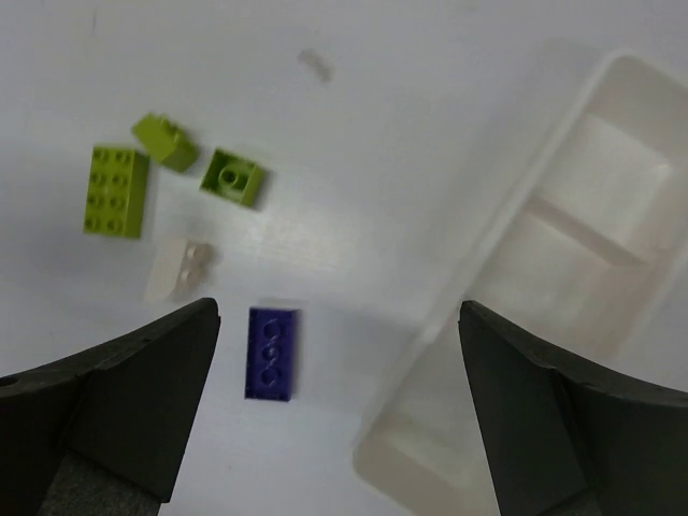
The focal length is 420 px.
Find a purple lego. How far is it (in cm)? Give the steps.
Position in the image: (271, 327)
Endpoints: (267, 399), (273, 310)
Size in pixels = √((273 - 267)² + (399 - 310)²) = 89 px
True size ≈ 6.2 cm
Distance = focal length × true size / size in pixels = 420 × 6.2 / 89 = 29.3 cm
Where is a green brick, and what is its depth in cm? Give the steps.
Position in the image: (118, 177)
Endpoints: (111, 236), (122, 147)
Size in pixels = √((122 - 111)² + (236 - 147)²) = 90 px
True size ≈ 6.2 cm
Distance = focal length × true size / size in pixels = 420 × 6.2 / 90 = 28.9 cm
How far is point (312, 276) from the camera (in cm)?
29.8
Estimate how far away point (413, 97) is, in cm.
29.7
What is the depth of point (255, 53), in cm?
30.7
